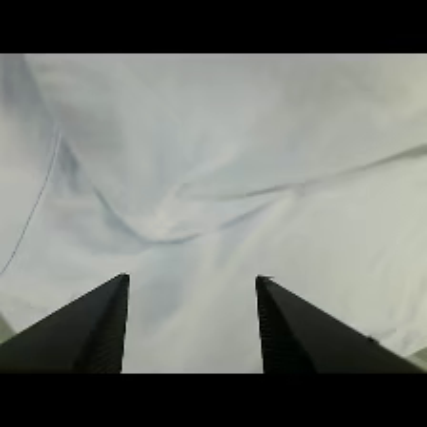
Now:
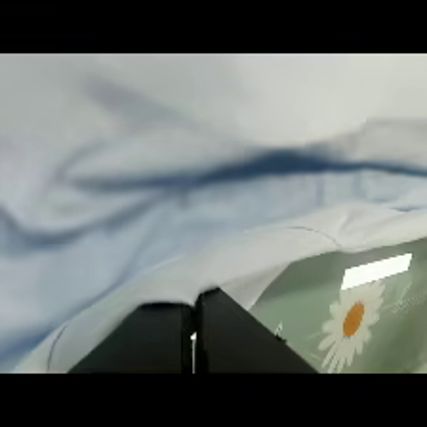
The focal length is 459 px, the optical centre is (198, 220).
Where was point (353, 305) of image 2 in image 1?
out of view
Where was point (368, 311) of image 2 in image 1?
out of view
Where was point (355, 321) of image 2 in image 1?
out of view
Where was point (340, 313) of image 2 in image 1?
out of view
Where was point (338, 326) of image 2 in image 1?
out of view
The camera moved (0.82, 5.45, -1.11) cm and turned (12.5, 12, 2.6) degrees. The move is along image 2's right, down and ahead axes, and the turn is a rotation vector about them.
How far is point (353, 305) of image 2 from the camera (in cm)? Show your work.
Same point in image 1: out of view, so can't triangulate
Estimated depth ~ 47.8 cm
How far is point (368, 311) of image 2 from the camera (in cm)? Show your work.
Same point in image 1: out of view, so can't triangulate
Estimated depth ~ 50.5 cm
